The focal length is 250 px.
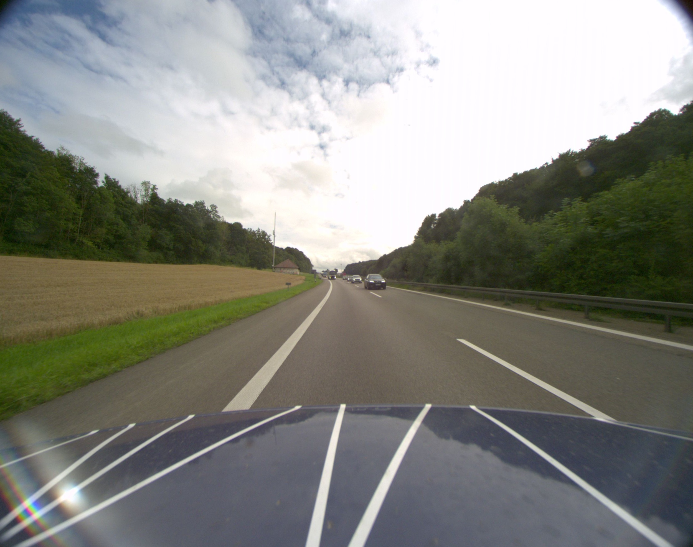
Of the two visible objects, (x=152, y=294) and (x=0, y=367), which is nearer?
(x=0, y=367)

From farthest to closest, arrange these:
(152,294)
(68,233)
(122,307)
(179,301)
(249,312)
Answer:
(68,233) → (152,294) → (179,301) → (122,307) → (249,312)

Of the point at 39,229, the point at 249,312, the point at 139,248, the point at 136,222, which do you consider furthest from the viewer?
the point at 136,222

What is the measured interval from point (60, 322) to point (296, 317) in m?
9.31

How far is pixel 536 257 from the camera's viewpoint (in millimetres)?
13879

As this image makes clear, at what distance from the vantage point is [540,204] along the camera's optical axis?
61.1 meters

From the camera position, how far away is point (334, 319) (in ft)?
31.8

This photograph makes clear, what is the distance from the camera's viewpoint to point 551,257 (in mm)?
12192

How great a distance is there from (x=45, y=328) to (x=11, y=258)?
47.9 meters

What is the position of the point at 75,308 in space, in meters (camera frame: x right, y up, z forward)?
(-13.55, -1.76, 12.41)

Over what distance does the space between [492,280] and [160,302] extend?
21.5m

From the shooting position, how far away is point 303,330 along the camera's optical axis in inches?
311

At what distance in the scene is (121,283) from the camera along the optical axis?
23.6 metres

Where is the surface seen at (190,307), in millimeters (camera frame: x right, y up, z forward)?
(-10243, -2292, 16457)

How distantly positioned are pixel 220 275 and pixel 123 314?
45.5 meters

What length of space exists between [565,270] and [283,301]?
14.9 m

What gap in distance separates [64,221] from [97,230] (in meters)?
7.75

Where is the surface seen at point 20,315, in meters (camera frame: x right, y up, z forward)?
(-13.76, -1.76, 10.44)

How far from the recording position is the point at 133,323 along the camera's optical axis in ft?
38.7

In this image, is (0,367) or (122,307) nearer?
(0,367)

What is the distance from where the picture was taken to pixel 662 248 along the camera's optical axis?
28.9ft

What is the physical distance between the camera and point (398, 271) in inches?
1505

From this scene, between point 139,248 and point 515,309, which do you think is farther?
point 139,248
